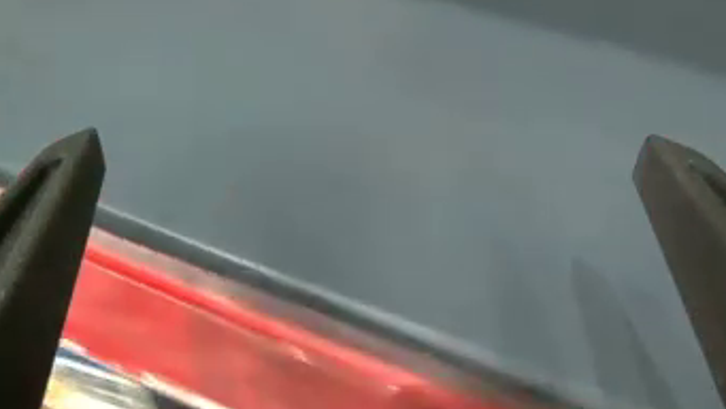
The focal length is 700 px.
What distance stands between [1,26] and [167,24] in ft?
0.20

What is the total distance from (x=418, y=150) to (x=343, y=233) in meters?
0.04

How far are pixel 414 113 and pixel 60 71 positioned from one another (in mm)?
118

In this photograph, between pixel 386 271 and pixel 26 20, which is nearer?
pixel 386 271

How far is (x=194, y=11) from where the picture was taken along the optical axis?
0.812 feet

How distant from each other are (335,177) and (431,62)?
2.40 inches

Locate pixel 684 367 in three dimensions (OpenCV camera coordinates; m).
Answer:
(0.078, 0.040, 0.176)

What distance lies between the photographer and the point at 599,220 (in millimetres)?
202

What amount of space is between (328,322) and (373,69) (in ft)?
0.32

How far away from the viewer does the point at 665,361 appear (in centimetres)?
17.7

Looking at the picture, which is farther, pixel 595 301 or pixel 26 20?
pixel 26 20

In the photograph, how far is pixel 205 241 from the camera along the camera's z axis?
187 millimetres

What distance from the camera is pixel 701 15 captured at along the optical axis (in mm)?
259

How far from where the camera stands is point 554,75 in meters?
0.24

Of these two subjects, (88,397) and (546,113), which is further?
(88,397)

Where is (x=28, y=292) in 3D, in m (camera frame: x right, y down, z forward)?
(-0.044, 0.012, 0.089)

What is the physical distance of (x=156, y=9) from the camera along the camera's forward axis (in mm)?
247

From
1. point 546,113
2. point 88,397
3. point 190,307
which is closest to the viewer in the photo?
point 190,307

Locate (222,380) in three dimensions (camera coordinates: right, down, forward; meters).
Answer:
(-0.038, 0.047, 0.188)

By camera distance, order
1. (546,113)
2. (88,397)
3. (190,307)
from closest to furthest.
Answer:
(190,307)
(546,113)
(88,397)

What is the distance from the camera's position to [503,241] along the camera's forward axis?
195mm

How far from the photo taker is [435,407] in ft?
0.56

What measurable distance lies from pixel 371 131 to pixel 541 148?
0.173 feet
